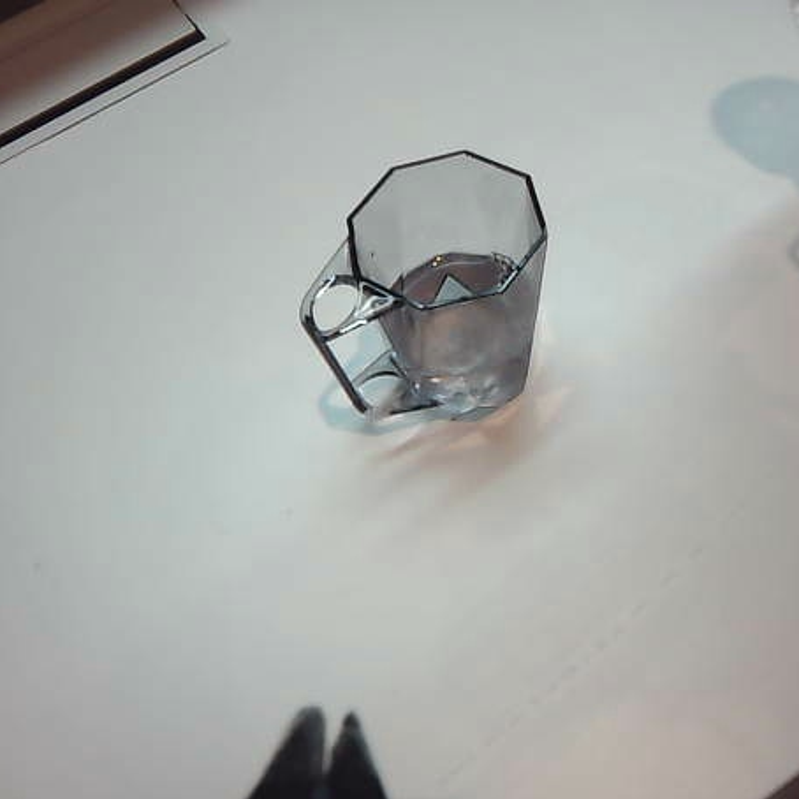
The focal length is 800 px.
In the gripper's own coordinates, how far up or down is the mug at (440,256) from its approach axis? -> down: 3.4 cm
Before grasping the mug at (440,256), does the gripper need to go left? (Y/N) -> N
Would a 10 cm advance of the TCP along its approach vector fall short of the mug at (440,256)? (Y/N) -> Y
